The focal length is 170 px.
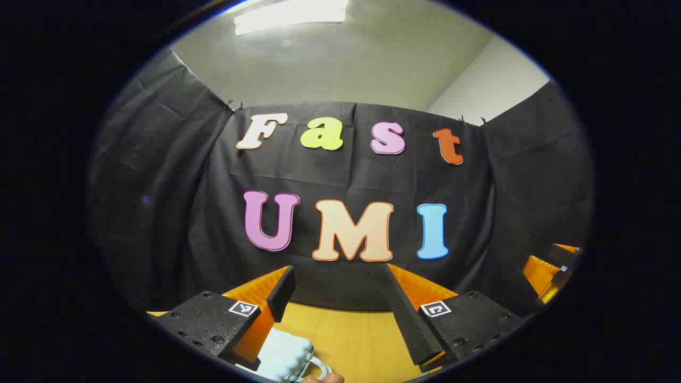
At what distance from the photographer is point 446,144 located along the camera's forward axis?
0.762 m

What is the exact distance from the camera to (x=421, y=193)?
2.339ft

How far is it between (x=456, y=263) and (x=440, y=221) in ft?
0.888

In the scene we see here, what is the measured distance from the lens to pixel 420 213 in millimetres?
690

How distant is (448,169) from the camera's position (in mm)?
731

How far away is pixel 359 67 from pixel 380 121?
59.16 inches

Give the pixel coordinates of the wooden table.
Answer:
[351, 335]

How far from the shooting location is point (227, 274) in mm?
664

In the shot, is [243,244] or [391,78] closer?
[243,244]

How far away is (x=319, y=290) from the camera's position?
65.4cm

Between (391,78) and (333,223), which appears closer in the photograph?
(333,223)

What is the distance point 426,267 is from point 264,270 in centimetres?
75.2

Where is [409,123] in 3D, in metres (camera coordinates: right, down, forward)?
(0.364, -0.421, 0.766)

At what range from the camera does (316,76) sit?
5.392 ft

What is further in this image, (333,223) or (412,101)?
(412,101)

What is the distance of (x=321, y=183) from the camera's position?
717 millimetres

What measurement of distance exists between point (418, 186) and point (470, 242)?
1.454 ft

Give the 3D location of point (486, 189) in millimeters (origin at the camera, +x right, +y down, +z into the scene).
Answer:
(803, -31, 683)
